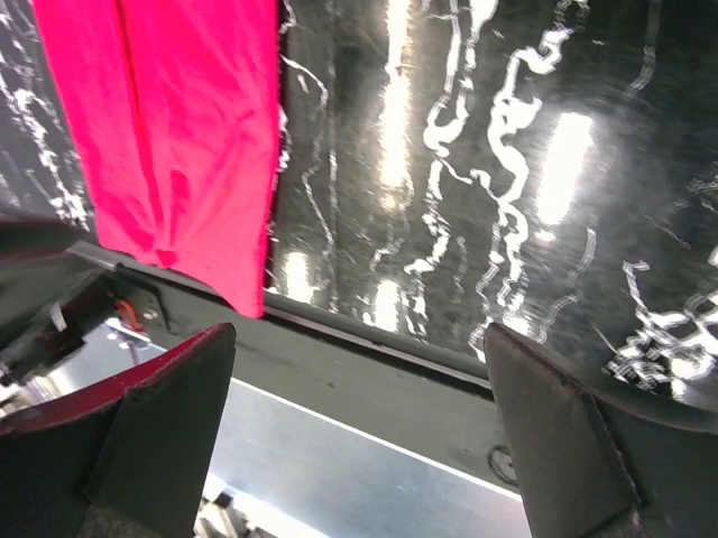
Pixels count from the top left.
Input: what is distance between the spot at pixel x=684, y=172 and the spot at pixel x=519, y=360
(Unit: cm) Digits only.
Output: 18.7
Input: From where this photo was taken, how far away is the spot at pixel x=519, y=360, in cm? Digits only.
Output: 11.8
Input: Distance of the spot at pixel x=107, y=119 relative to the spot at pixel x=503, y=456, in cm? Digits only.
Output: 47.7
Input: Range to the spot at pixel x=107, y=119, in cm? Digits only.
Output: 39.1
Input: what's the real distance the spot at pixel x=99, y=409 to the spot at pixel x=613, y=467
(Unit: cm) Digits only.
Output: 9.0
Input: Range to the spot at pixel x=613, y=467, in cm? Digits only.
Output: 7.4
Input: Which one is closer to the lens, the spot at pixel x=99, y=409 or the spot at pixel x=684, y=172, in this image?
Output: spot at pixel x=99, y=409
